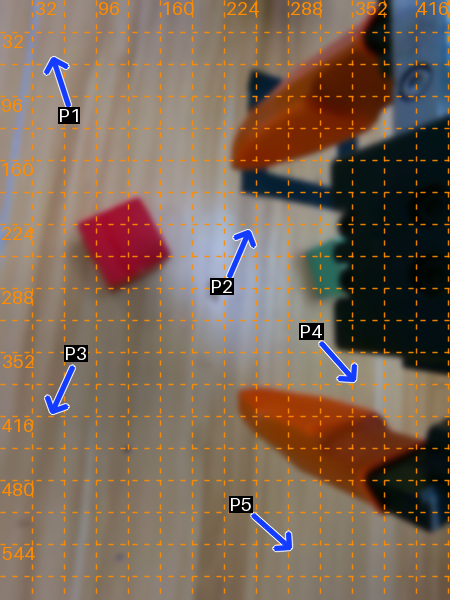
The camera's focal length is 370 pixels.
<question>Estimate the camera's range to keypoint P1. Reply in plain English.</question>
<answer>Roughly 24.6 cm from the viewpoint.</answer>
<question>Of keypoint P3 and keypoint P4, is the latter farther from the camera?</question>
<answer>Yes</answer>
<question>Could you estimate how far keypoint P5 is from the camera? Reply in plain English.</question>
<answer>It's about 26.9 cm away.</answer>
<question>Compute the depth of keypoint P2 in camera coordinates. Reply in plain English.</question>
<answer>Close to 27.9 cm.</answer>
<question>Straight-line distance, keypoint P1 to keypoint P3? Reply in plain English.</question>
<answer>My estimate is 23.2 cm.</answer>
